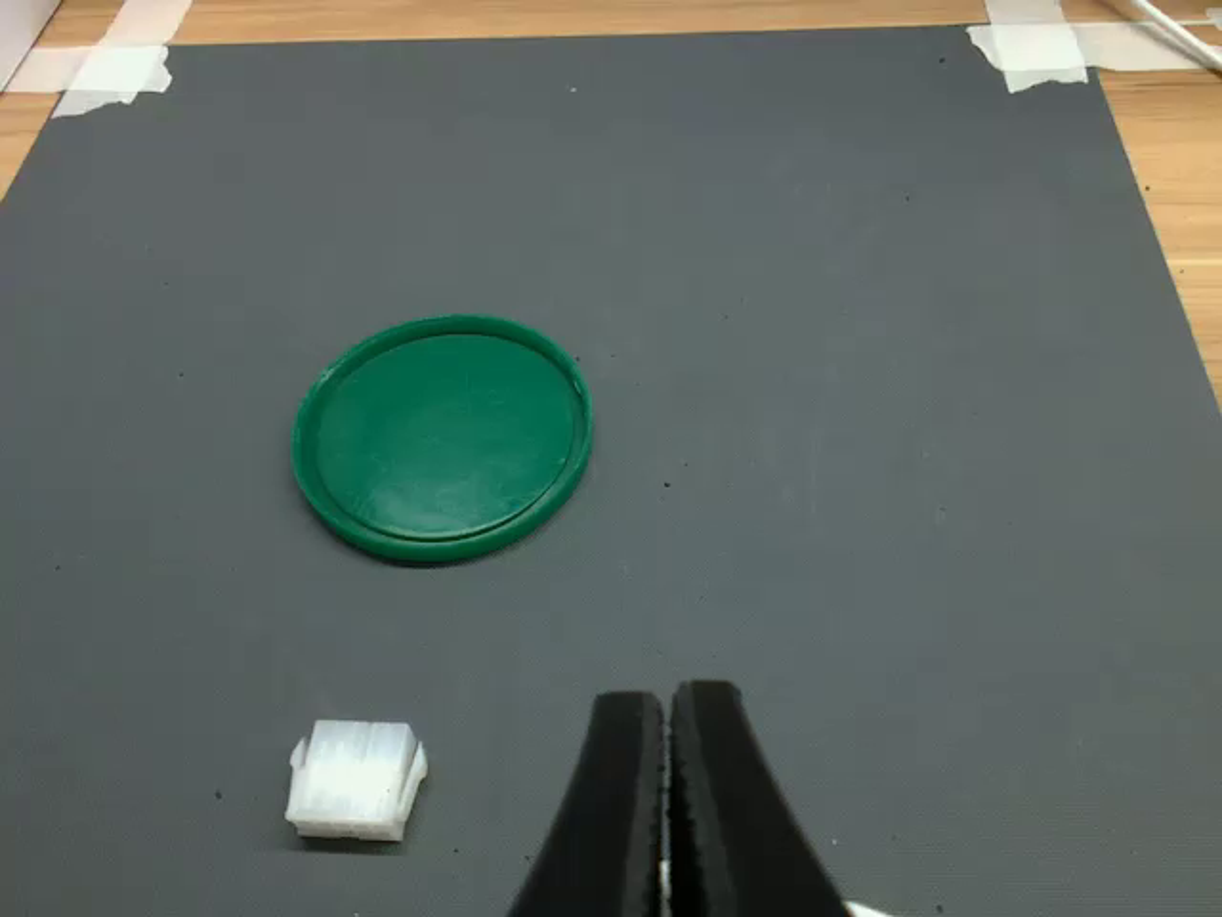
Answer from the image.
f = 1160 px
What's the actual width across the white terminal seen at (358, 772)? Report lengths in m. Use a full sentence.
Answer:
The physical width of the white terminal seen at (358, 772) comes out to 0.028 metres.
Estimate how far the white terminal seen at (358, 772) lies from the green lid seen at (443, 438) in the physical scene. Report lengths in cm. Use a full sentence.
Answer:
The distance of the green lid seen at (443, 438) from the white terminal seen at (358, 772) is about 10.5 centimetres.
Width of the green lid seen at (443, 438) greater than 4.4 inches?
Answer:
Nope.
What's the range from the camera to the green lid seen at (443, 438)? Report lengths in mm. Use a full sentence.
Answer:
The green lid seen at (443, 438) has a depth from the camera of 333 millimetres.
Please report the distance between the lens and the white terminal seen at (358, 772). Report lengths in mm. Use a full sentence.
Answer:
The white terminal seen at (358, 772) sits 262 millimetres from the camera.
